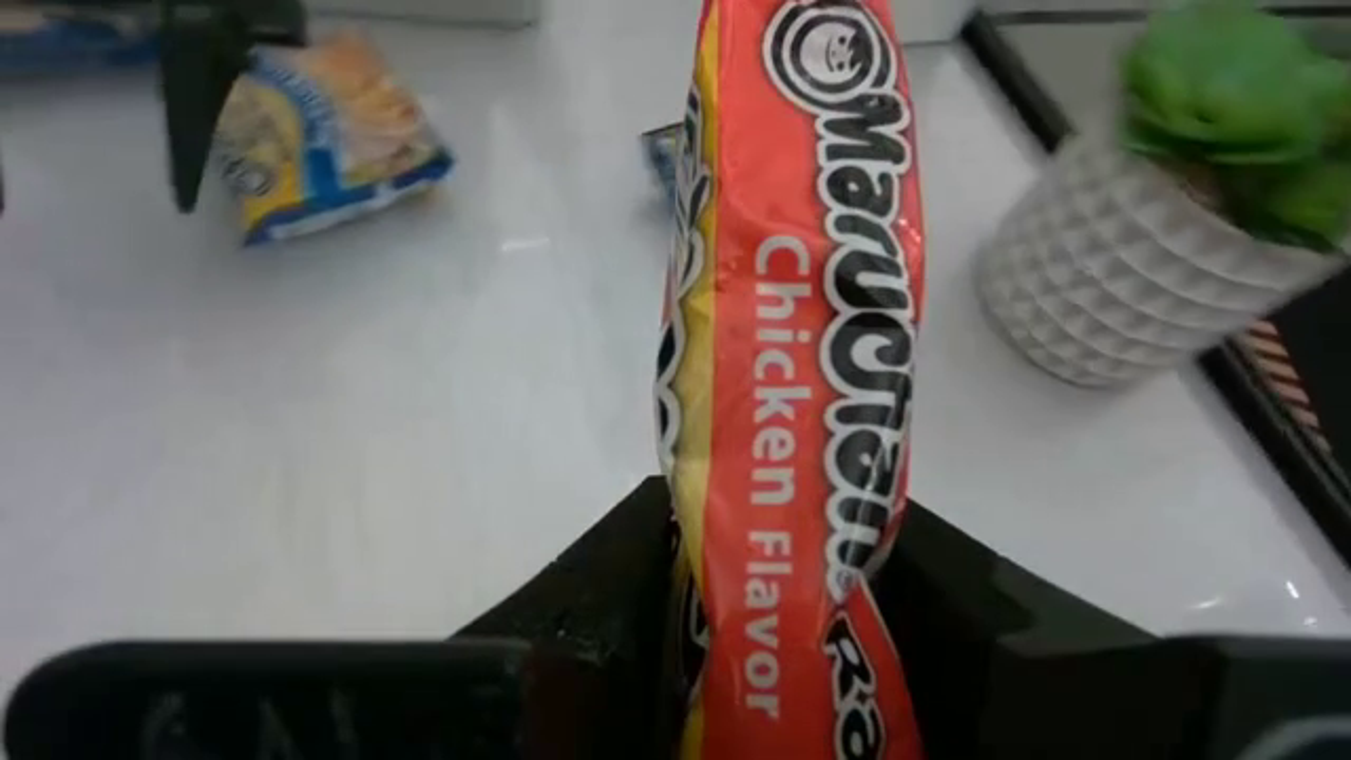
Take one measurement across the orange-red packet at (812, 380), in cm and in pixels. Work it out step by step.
True span ≈ 2.6 cm
Endpoints: (657, 380), (910, 380)
Apparent span = 910 − 657 = 253 px
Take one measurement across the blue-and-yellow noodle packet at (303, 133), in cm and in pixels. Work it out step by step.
True span ≈ 10.0 cm
Endpoints: (220, 160), (413, 100)
Apparent span = √((413 − 220)² + (160 − 100)²) = 202 px
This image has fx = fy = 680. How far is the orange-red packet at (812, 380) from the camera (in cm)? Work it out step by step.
Distance from the camera = focal length × true span / apparent span = 680 × 2.6 / 253 = 7.0 cm
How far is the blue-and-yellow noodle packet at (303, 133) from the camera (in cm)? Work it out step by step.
Distance from the camera = focal length × true span / apparent span = 680 × 10.0 / 202 = 33.7 cm
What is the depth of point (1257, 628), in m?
0.333
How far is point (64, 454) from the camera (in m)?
0.284
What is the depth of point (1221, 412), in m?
0.399
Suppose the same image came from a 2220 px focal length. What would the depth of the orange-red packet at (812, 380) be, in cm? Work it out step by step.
Distance from the camera = focal length × true span / apparent span = 2220 × 2.6 / 253 = 22.8 cm
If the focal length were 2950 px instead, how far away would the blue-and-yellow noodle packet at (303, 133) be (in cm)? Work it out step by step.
Distance from the camera = focal length × true span / apparent span = 2950 × 10.0 / 202 = 146.0 cm
